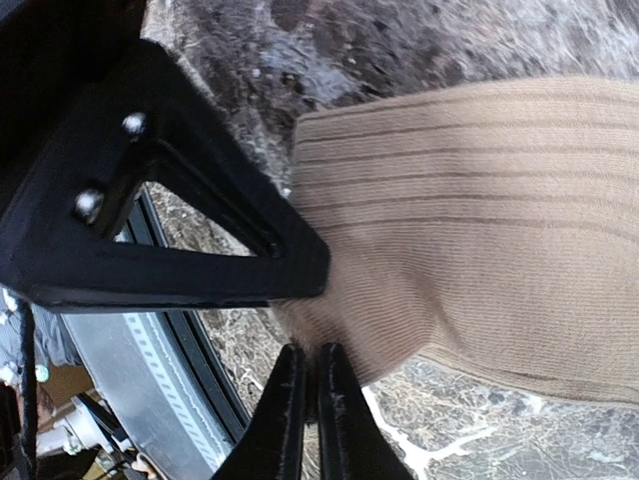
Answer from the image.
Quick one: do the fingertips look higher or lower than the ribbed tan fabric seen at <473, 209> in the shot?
lower
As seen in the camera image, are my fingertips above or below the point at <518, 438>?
above
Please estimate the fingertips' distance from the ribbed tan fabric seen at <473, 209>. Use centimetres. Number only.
5.4
